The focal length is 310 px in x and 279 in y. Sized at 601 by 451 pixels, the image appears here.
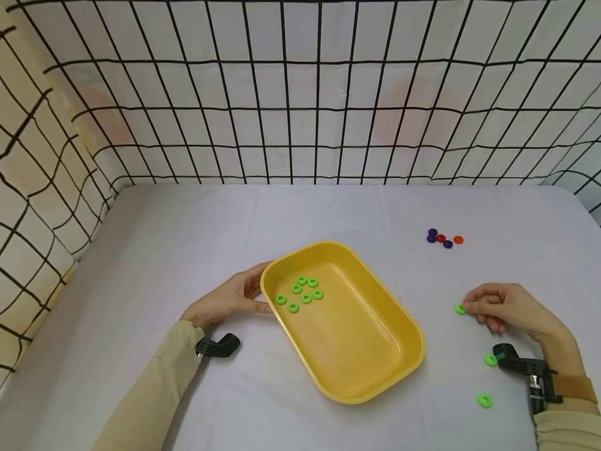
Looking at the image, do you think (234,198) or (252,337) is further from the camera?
(234,198)

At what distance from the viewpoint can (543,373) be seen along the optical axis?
1.280 feet

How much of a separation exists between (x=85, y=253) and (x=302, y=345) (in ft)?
1.462

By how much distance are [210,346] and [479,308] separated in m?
0.406

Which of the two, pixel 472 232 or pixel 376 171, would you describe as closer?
pixel 472 232

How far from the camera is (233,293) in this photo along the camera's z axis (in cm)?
46.1

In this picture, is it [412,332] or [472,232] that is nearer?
[412,332]

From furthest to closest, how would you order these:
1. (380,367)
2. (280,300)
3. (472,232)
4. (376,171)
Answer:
(376,171), (472,232), (280,300), (380,367)

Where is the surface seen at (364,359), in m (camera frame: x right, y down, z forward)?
(0.092, 0.214, 0.436)

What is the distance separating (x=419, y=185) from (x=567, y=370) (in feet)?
1.410

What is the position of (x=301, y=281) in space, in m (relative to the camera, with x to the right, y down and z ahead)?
(0.001, 0.106, 0.522)

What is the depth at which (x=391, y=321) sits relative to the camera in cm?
47.1

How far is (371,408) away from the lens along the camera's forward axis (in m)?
0.400

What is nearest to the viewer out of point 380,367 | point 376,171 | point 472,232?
point 380,367

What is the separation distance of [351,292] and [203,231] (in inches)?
12.70

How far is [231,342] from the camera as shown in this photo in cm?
44.0

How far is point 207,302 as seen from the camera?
1.468ft

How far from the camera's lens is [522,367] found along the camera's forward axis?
1.332 feet

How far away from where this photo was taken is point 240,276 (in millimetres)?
480

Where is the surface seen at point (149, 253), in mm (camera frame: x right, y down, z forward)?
(-285, 60, 579)

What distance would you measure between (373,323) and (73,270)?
52.5cm

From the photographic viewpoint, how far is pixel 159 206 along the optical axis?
2.146 feet

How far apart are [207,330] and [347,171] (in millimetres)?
437
